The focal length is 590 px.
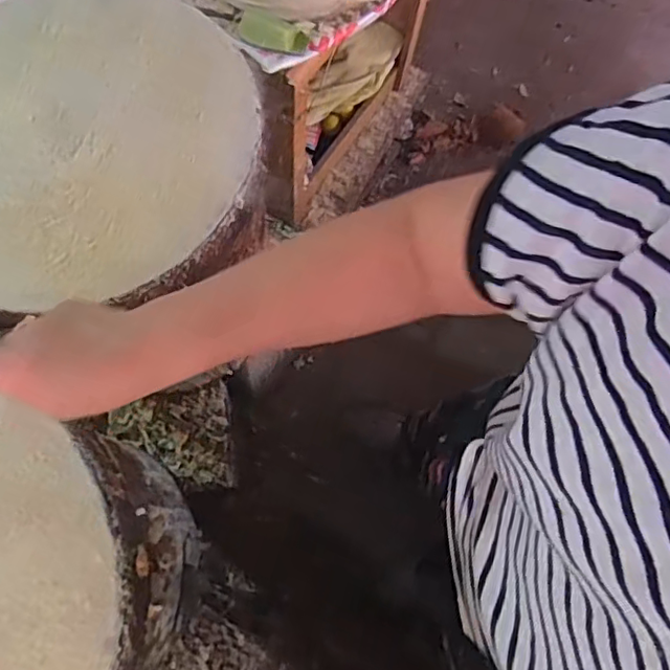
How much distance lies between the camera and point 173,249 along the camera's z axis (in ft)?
1.691

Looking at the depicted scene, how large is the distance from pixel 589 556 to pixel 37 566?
37.1 centimetres

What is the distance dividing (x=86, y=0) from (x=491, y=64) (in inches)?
50.31

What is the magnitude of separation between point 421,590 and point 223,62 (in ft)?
3.538

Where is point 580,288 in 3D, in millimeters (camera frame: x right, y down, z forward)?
(105, -22, 275)

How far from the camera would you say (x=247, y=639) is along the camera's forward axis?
0.909 m

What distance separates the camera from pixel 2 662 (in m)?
0.420

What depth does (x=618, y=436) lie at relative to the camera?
10.55 inches

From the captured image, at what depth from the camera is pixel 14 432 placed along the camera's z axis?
46.1cm

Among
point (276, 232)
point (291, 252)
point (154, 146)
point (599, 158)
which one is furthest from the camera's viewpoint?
point (276, 232)

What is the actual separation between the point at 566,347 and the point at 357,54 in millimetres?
1090

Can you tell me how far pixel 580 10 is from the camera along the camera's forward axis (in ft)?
5.419

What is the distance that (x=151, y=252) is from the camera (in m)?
0.512

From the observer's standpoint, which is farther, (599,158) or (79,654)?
(79,654)

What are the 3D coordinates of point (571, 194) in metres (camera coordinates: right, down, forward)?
(0.101, -0.062, 0.268)

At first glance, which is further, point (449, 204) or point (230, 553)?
point (230, 553)

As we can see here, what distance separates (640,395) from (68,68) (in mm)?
559

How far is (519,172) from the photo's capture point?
0.986 feet

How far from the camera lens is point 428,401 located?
53.08 inches

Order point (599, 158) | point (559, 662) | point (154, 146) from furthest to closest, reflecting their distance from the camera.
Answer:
point (154, 146) > point (559, 662) > point (599, 158)

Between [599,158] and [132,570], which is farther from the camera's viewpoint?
[132,570]

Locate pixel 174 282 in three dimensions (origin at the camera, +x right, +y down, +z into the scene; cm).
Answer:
(-14.6, -4.8, 52.1)
